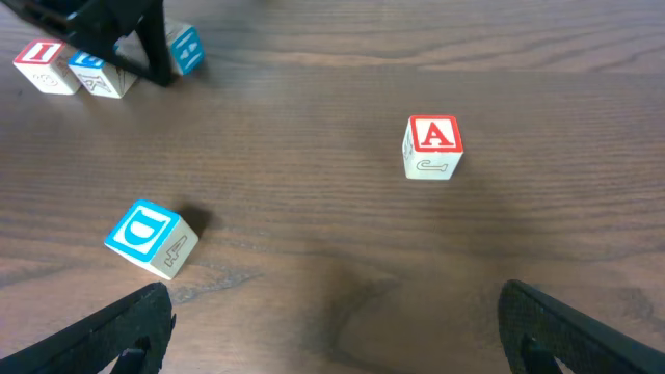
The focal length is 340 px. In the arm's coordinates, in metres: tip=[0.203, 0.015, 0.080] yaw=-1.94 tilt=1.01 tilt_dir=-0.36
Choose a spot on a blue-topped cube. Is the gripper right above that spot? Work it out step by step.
Blue-topped cube: pixel (97, 73)
Spot straight below the gripper: (334, 353)
Offset right in the image: about -0.177 m
Offset up in the image: about 0.185 m
Image right, in the arm's axes = (cos(yaw), sin(yaw)) = (cos(-1.94), sin(-1.94)) = (-0.361, -0.933)
Image up, in the arm's axes = (-sin(yaw), cos(yaw)) = (0.933, -0.361)
Move = offset right * image right + offset up * image up = -0.177 * (-0.361, -0.933) + 0.185 * (0.933, -0.361) = (0.237, 0.098) m
Goal = tip + move = (0.203, 0.015) + (0.237, 0.098) = (0.440, 0.113) m
Distance to move = sqrt(0.237^2 + 0.098^2) = 0.256 m
Lined up (within 0.02 m)? 0.256 >= 0.02, so no
